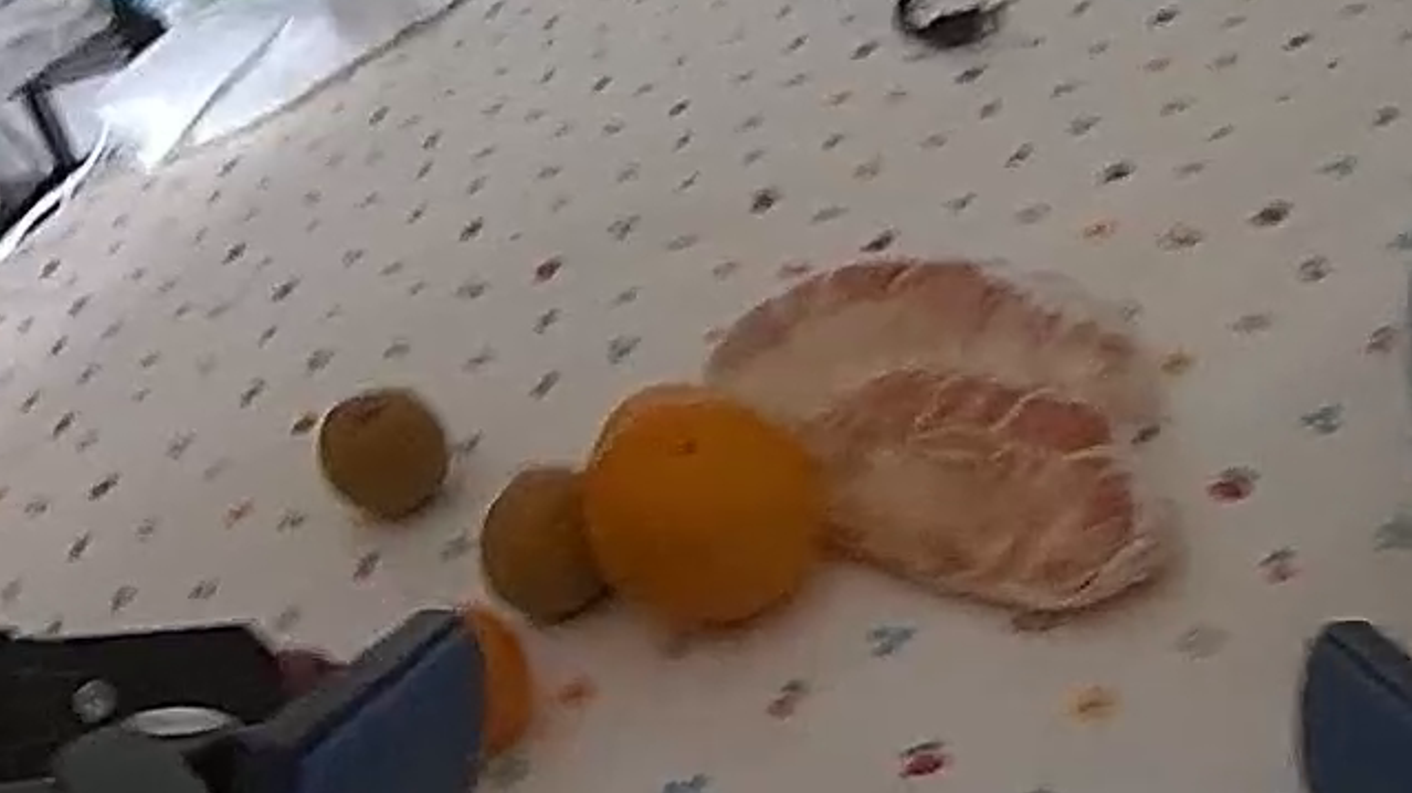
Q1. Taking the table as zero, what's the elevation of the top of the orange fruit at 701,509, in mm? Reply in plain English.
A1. It reaches 32 millimeters.

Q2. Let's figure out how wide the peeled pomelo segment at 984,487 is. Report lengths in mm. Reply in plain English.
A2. My estimate is 35 millimeters.

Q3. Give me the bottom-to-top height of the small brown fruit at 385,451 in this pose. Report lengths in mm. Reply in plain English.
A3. Its top is 22 millimeters up.

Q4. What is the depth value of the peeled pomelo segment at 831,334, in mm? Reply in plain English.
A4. Somewhere near 312 millimeters.

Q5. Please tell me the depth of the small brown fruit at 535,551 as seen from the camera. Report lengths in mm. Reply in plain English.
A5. Roughly 275 millimeters from the viewpoint.

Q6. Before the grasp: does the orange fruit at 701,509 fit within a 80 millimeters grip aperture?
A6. Yes.

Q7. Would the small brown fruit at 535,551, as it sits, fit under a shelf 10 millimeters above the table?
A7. No.

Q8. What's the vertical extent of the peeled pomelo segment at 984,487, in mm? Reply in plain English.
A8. I'd say 20 millimeters.

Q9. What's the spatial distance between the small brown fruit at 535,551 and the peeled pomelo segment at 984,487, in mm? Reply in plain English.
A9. It's about 78 millimeters.

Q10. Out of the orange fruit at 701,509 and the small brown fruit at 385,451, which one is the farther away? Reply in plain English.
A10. The farther one is the small brown fruit.

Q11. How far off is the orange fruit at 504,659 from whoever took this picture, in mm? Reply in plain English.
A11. It's about 257 millimeters away.

